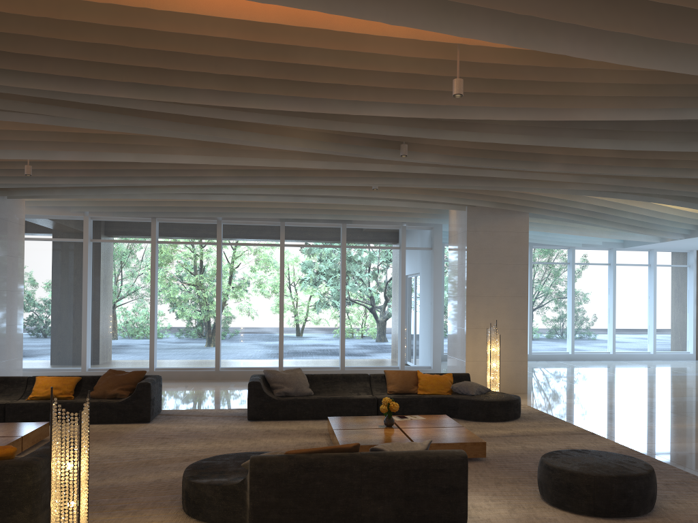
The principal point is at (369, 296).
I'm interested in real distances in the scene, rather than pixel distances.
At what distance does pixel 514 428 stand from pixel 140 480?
495 centimetres

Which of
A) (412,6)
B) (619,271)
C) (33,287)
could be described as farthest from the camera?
(619,271)

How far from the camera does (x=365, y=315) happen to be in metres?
13.9

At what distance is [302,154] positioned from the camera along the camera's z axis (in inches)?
310

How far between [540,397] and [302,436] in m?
5.35

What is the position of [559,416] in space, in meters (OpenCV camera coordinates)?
(2.93, 1.86, 9.37)

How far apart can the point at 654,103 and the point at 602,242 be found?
45.5 feet

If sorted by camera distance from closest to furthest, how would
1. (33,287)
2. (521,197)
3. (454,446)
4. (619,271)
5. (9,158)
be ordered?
1. (454,446)
2. (9,158)
3. (521,197)
4. (33,287)
5. (619,271)

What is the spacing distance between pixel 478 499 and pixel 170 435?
4.23m

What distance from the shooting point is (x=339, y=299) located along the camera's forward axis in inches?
546

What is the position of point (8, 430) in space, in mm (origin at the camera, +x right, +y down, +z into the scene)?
(-4127, 1536, 6903)

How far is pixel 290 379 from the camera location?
9208mm

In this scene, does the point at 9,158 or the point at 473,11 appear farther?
the point at 9,158

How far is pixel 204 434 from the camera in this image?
7.76 meters

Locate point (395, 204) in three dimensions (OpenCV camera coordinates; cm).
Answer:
(47, -168, 1106)

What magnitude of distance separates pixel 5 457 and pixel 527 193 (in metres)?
9.14

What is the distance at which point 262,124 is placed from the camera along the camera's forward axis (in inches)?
261

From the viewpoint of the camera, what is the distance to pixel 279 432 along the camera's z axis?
7926 millimetres

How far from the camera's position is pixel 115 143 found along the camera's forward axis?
7454 mm

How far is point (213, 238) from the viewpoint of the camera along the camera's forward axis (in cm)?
1344

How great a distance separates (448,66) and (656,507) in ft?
13.8

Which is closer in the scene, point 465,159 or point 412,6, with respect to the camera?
point 412,6
